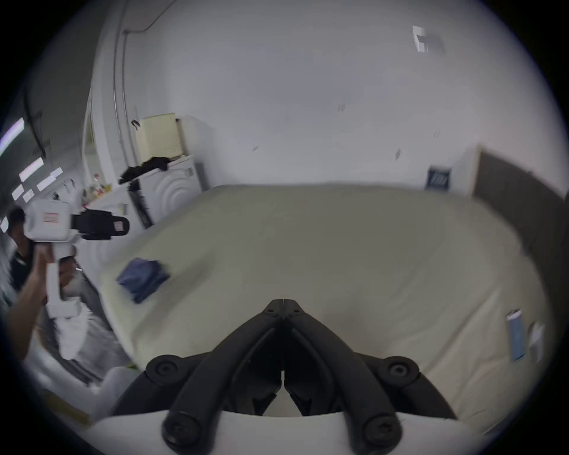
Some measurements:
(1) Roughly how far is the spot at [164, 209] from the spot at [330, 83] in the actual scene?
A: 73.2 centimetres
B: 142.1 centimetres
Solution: B
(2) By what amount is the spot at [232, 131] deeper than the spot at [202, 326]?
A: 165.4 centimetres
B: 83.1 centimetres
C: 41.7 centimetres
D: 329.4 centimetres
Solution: B
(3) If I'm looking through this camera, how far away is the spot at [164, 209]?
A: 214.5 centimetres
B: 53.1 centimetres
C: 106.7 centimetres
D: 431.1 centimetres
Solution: C
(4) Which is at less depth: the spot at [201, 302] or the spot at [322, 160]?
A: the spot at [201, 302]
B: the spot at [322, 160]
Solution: A
